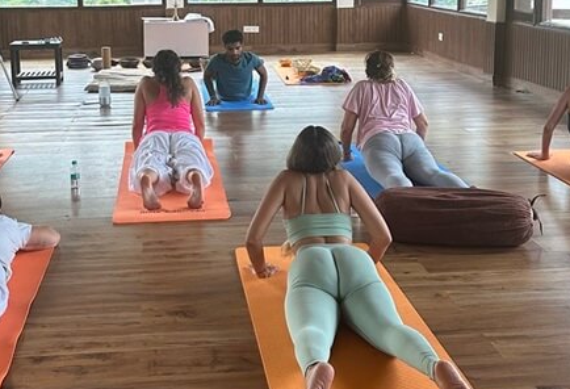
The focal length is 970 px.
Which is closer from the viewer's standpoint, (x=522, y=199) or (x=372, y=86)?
(x=522, y=199)

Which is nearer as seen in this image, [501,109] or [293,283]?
[293,283]

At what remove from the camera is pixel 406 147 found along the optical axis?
18.1 ft

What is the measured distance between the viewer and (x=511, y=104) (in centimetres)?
929

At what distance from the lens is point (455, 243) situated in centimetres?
451

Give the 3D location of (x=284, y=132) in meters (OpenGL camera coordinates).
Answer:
(-0.01, 0.49, -7.71)

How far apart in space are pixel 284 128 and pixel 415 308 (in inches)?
169

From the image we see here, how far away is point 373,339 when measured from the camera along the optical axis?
3.06 meters

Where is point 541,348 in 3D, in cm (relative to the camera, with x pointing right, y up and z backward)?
(88, -53, -334)

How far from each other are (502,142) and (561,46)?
249 cm

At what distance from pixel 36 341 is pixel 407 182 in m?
2.39

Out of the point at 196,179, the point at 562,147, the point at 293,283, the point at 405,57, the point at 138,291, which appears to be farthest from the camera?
the point at 405,57

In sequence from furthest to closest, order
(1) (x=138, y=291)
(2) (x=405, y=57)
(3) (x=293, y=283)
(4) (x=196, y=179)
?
(2) (x=405, y=57)
(4) (x=196, y=179)
(1) (x=138, y=291)
(3) (x=293, y=283)

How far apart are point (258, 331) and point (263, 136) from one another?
13.8 ft

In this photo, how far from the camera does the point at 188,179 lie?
5389 millimetres

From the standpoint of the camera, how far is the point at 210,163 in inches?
242

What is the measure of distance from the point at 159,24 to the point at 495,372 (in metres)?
10.5

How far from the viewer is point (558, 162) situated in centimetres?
640

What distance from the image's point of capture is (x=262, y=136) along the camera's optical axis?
24.7ft

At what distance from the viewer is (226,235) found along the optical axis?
15.5 ft

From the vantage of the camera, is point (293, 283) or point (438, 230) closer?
point (293, 283)

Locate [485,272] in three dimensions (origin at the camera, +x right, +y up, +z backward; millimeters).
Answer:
(856, -335, -4175)

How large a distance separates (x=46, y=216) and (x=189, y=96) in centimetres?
120
